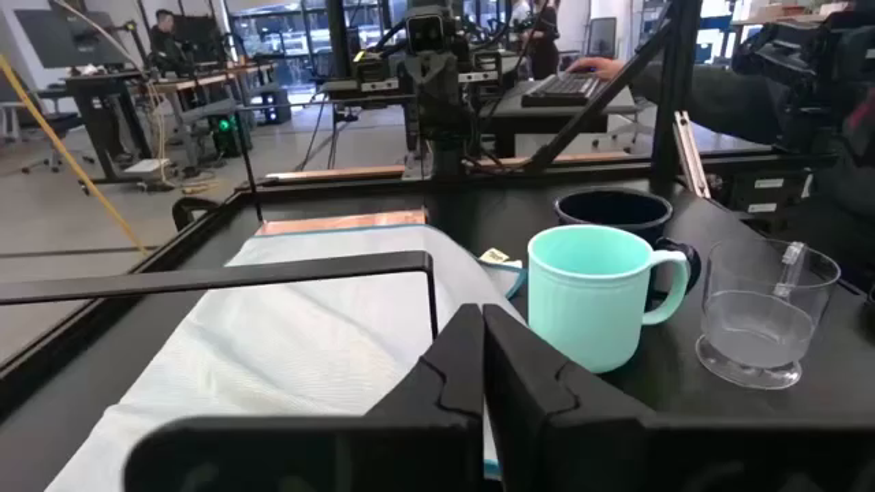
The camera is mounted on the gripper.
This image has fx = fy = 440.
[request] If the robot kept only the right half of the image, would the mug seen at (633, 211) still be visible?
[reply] yes
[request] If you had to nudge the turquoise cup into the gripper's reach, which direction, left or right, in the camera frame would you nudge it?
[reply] left
